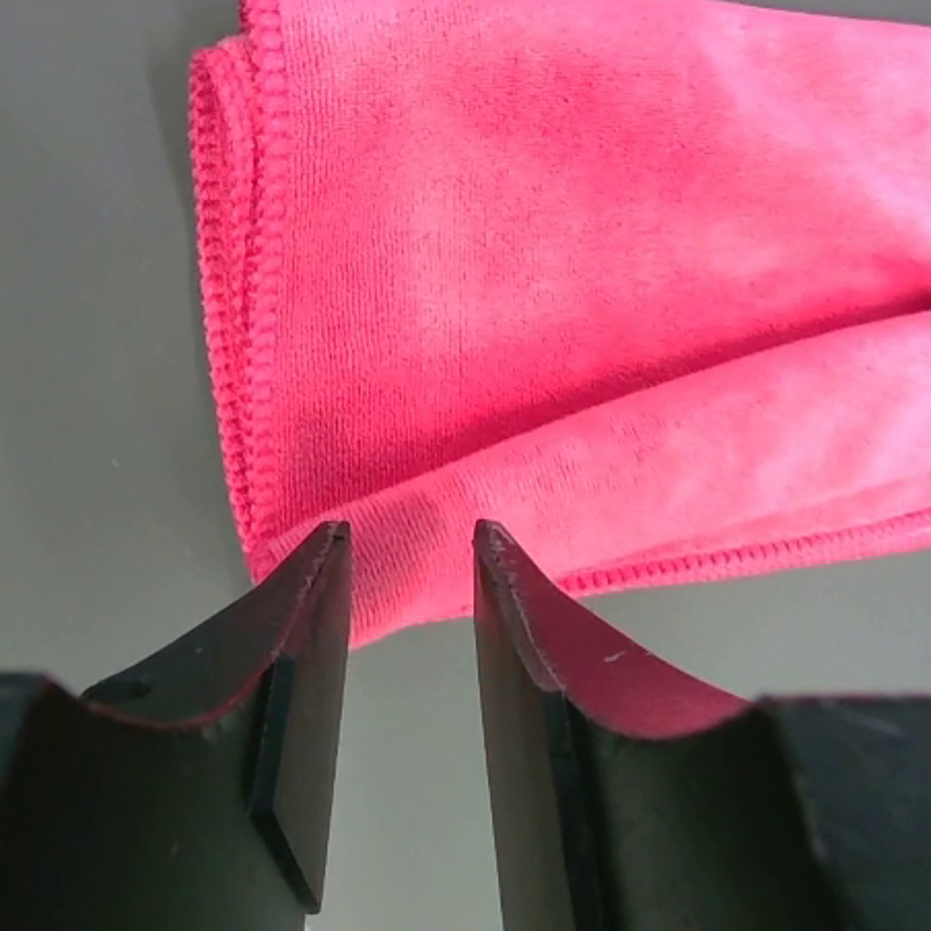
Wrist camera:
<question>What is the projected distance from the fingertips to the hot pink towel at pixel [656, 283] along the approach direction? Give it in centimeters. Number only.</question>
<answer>7.2</answer>
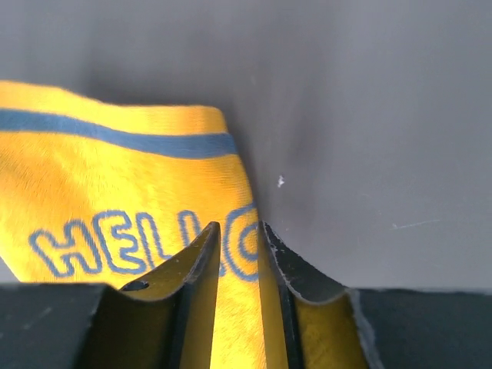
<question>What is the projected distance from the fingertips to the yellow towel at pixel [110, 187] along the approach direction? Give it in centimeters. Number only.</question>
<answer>3.3</answer>
